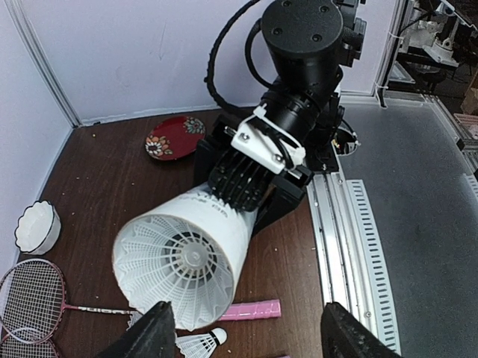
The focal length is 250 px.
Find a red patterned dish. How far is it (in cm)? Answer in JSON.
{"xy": [173, 139], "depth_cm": 61.0}
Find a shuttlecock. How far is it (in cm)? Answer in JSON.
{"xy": [199, 346], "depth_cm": 31.2}
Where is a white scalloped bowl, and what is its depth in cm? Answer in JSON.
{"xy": [37, 233], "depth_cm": 46.4}
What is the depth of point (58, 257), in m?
0.440
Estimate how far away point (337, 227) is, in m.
0.452
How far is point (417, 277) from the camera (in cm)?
37.5
